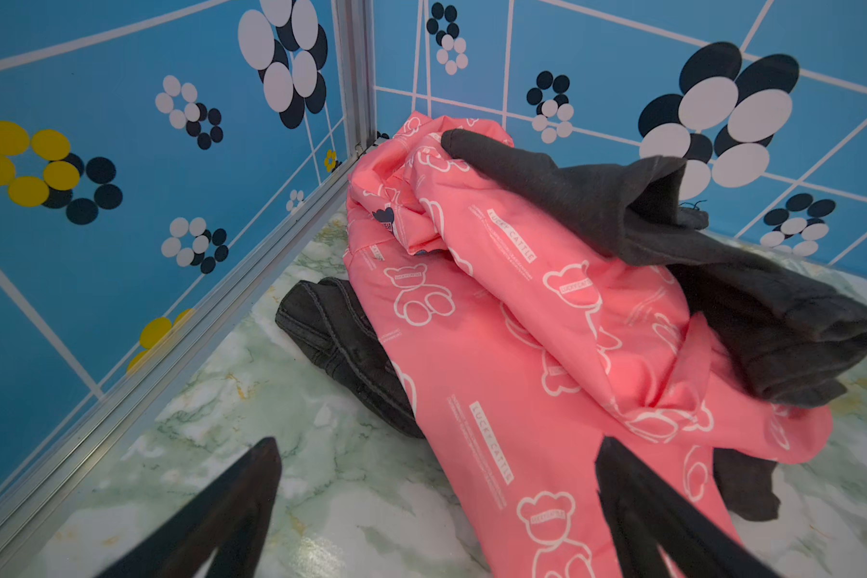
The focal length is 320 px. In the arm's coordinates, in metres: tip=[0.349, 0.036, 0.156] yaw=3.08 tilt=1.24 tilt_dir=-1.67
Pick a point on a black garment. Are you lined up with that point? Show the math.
Black garment: at (356, 352)
Going straight down, the gripper lands at: (405, 539)
Error right in the image ≈ -0.038 m
Error up in the image ≈ 0.082 m
Image right, in the arm's axes = (cos(yaw), sin(yaw)) = (cos(3.08), sin(3.08)) = (-0.998, 0.062)
Image up, in the arm's axes = (-sin(yaw), cos(yaw)) = (-0.062, -0.998)
Move = error right × image right + error up × image up = -0.038 × (-0.998, 0.062) + 0.082 × (-0.062, -0.998) = (0.033, -0.084) m
New position = tip + move = (0.349, 0.036) + (0.033, -0.084) = (0.382, -0.048) m
Length of the move = √(0.033² + (-0.084)²) = 0.090 m
Lined up (within 0.02 m)? 0.090 ≥ 0.02, so no
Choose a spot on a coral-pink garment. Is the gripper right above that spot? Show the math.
Coral-pink garment: at (546, 346)
Going straight down, the gripper lands at: (405, 539)
Error right in the image ≈ 0.067 m
Error up in the image ≈ 0.064 m
Image right, in the arm's axes = (cos(yaw), sin(yaw)) = (cos(3.08), sin(3.08)) = (-0.998, 0.062)
Image up, in the arm's axes = (-sin(yaw), cos(yaw)) = (-0.062, -0.998)
Move = error right × image right + error up × image up = 0.067 × (-0.998, 0.062) + 0.064 × (-0.062, -0.998) = (-0.071, -0.060) m
New position = tip + move = (0.349, 0.036) + (-0.071, -0.060) = (0.278, -0.024) m
Length of the move = √((-0.071)² + (-0.060)²) = 0.093 m
Lined up (within 0.02 m)? 0.093 ≥ 0.02, so no
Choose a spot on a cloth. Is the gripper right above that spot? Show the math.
Cloth: at (742, 472)
Going straight down, the gripper lands at: (405, 539)
Error right in the image ≈ 0.207 m
Error up in the image ≈ 0.025 m
Image right, in the arm's axes = (cos(yaw), sin(yaw)) = (cos(3.08), sin(3.08)) = (-0.998, 0.062)
Image up, in the arm's axes = (-sin(yaw), cos(yaw)) = (-0.062, -0.998)
Move = error right × image right + error up × image up = 0.207 × (-0.998, 0.062) + 0.025 × (-0.062, -0.998) = (-0.208, -0.012) m
New position = tip + move = (0.349, 0.036) + (-0.208, -0.012) = (0.141, 0.024) m
Length of the move = √((-0.208)² + (-0.012)²) = 0.208 m
Lined up (within 0.02 m)? 0.208 ≥ 0.02, so no
